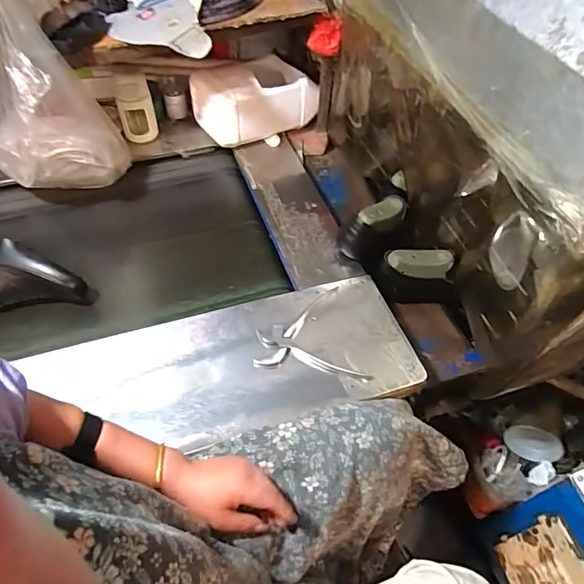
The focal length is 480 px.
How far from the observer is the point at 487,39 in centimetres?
60.1

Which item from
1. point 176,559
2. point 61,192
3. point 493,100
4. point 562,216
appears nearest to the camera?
point 176,559

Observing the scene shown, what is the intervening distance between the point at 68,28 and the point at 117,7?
0.110 m

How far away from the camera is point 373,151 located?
1.105m

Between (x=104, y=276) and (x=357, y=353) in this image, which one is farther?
(x=104, y=276)

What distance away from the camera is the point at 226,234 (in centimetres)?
93.1

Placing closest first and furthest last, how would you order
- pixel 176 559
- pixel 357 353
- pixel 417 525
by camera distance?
pixel 176 559 < pixel 357 353 < pixel 417 525

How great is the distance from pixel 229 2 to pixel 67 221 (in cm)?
52.9

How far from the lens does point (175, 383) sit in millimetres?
700

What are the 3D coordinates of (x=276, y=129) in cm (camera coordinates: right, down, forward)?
(-3.6, -37.4, 110.9)

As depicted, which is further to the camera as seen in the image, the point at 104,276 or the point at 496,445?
the point at 496,445

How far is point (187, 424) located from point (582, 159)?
1.933 ft

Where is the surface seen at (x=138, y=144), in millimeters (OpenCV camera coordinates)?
(-353, -337, 1101)

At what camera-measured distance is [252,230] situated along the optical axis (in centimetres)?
93.7

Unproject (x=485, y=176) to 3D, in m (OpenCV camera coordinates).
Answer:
(0.305, -0.182, 0.752)

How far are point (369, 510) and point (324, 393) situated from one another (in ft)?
0.563

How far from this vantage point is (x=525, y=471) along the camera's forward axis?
103.6 cm

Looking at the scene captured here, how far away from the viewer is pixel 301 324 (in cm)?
77.8

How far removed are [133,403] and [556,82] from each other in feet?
2.172

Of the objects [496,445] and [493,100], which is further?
[496,445]

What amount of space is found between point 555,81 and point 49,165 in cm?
80.2

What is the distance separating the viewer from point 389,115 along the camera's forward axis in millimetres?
1052

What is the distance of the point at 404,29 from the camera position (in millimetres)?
753
